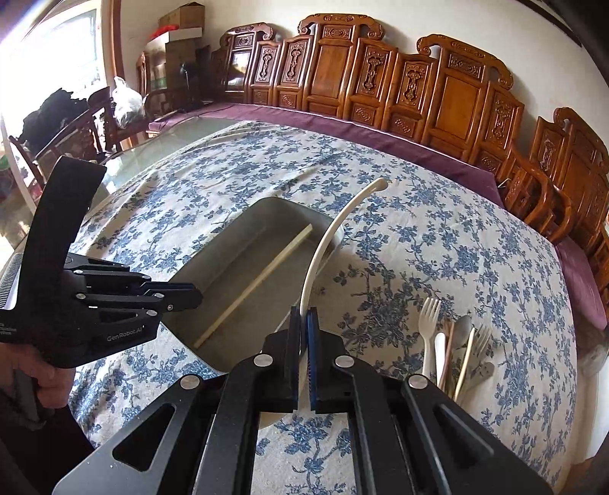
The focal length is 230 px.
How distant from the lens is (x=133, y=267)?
0.28m

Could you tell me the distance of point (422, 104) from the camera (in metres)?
0.86

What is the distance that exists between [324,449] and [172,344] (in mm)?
190

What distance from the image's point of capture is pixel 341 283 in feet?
0.92

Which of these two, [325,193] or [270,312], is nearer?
[270,312]

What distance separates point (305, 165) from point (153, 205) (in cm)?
31.9

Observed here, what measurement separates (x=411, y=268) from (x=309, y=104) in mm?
1246

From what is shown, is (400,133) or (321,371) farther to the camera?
(400,133)

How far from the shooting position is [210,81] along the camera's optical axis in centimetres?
135.9

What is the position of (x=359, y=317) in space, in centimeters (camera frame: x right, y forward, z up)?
(6.3, 25.2, -6.8)

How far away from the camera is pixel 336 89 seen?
40.72 inches

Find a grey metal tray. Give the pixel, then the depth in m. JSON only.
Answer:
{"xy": [228, 244], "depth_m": 0.275}

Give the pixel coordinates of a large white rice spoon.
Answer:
(327, 236)

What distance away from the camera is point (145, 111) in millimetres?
1129

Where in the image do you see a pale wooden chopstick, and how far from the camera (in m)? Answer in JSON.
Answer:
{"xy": [272, 265], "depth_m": 0.290}

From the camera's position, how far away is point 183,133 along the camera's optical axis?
651 mm

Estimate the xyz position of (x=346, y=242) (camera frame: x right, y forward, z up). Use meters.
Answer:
(0.061, 0.326, 0.021)

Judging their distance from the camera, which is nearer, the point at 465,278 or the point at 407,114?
the point at 465,278

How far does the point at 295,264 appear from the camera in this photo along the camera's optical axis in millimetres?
295

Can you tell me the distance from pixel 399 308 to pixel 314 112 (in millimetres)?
1274

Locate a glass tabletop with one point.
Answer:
(145, 160)
